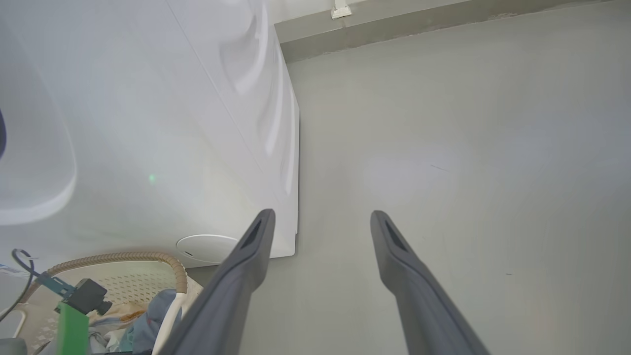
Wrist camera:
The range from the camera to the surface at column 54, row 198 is 26 cm.
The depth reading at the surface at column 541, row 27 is 68 cm.
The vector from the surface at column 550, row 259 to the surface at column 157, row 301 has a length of 53 cm.
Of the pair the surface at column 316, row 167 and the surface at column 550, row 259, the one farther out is the surface at column 316, row 167.
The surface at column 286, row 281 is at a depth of 38 cm.
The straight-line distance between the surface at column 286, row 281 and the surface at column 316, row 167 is 24 cm.
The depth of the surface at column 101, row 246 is 33 cm.
